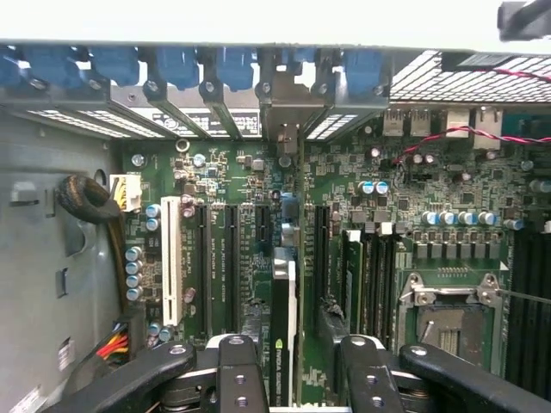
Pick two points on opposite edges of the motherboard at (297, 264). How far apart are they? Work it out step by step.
True span ≈ 27.2 cm
Endpoints: (128, 285), (512, 238)
Apparent span = √((512 - 128)² + (285 - 238)²) = 387 px
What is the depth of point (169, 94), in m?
0.12
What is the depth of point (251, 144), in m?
0.23
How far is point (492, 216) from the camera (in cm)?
22.9
